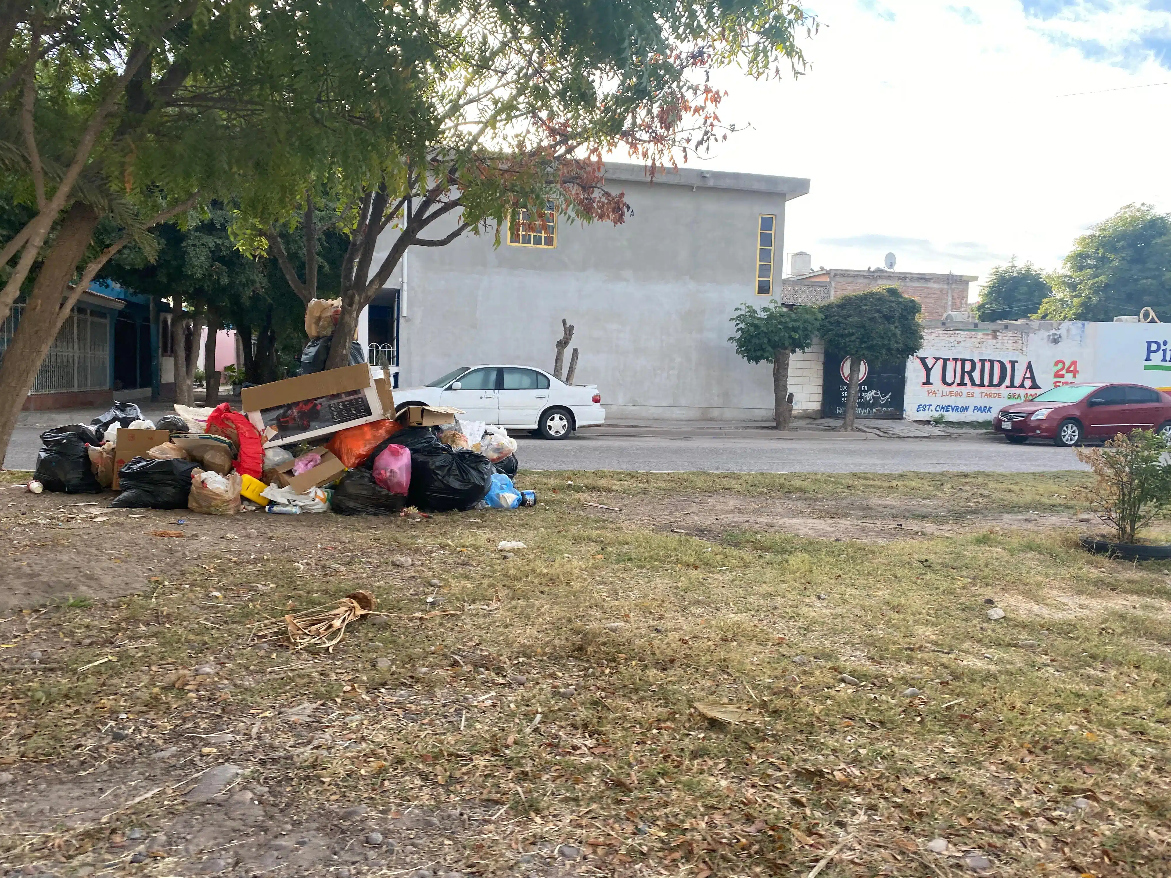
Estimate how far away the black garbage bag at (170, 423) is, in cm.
825.8
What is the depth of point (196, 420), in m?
8.281
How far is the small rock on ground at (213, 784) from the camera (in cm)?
290.6
